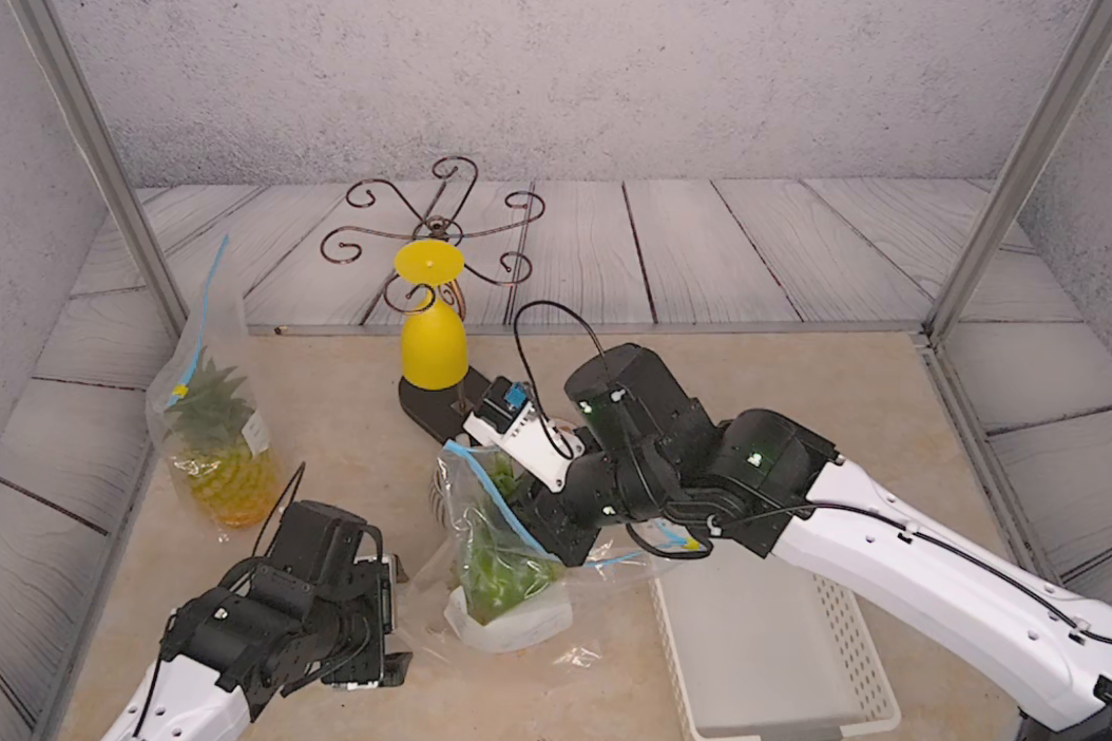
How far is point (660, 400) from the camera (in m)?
0.524
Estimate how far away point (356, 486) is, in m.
1.074
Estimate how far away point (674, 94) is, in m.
0.987
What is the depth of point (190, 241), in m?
1.150
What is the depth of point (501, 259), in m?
0.851
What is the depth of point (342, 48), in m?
0.941
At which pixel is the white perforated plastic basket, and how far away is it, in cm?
(759, 654), 87.8 cm
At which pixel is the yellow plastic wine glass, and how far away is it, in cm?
(434, 338), 91.9 cm
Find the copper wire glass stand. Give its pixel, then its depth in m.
(441, 400), 1.118 m
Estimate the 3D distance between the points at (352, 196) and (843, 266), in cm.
73.2
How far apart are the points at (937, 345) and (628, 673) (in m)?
0.766
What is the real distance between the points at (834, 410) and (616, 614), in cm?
45.8
